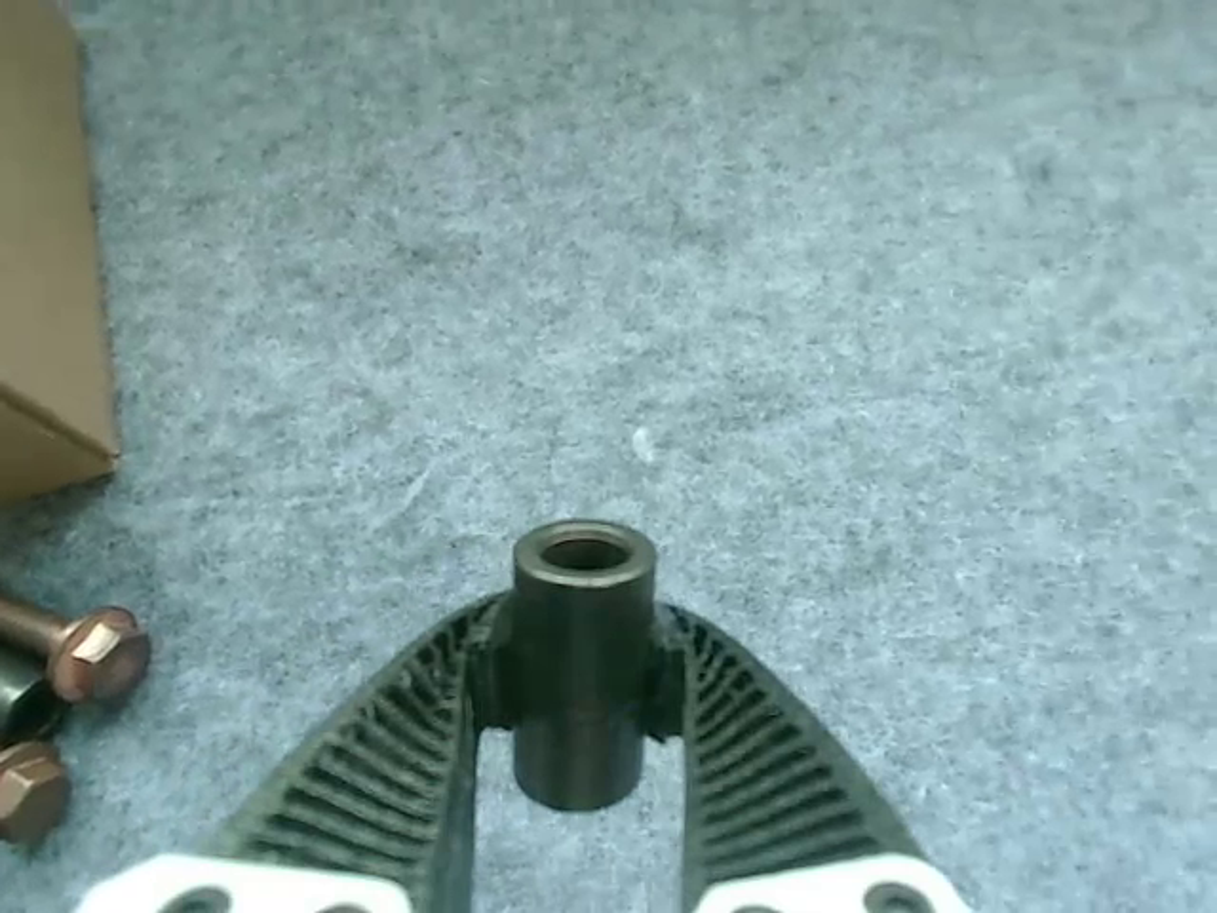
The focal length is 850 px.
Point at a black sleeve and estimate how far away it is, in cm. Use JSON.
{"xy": [580, 592], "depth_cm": 10.3}
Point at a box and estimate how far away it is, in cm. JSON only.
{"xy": [38, 250], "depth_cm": 19.8}
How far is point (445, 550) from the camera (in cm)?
19.6
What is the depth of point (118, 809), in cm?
17.9
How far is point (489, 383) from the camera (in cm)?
21.1
